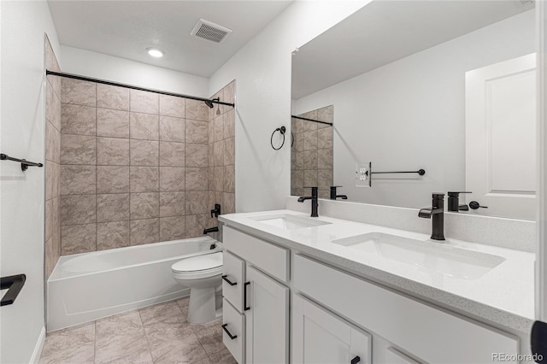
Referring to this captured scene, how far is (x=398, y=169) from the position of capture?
4.09 ft

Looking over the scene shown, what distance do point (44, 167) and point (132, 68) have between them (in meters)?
1.57

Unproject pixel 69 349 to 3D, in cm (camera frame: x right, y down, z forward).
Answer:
(-146, 120, 181)

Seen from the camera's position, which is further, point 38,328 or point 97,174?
point 97,174

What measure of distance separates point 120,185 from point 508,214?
10.7 feet

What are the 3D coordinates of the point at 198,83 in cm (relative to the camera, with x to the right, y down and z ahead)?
(-100, -132, 338)

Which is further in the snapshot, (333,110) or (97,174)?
(97,174)

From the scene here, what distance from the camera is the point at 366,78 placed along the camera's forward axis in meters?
1.40

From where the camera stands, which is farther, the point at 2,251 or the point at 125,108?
the point at 125,108

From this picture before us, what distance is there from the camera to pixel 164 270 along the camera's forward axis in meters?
2.52

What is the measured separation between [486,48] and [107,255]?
3.39 meters

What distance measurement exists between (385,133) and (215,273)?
1677 millimetres

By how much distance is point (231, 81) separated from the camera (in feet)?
9.27

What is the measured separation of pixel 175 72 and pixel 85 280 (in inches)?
98.3

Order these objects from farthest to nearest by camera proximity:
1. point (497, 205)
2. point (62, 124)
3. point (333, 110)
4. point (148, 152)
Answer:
point (148, 152) > point (62, 124) > point (333, 110) > point (497, 205)

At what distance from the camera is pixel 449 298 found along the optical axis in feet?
1.81

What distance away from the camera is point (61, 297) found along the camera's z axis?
2062mm

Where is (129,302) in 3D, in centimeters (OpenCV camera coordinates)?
(-133, 111, 234)

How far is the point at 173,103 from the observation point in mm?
3186

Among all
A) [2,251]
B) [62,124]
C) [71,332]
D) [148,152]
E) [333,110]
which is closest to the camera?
[2,251]

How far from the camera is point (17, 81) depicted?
52.3 inches

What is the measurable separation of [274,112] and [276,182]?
0.59m

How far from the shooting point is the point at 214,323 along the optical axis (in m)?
2.13
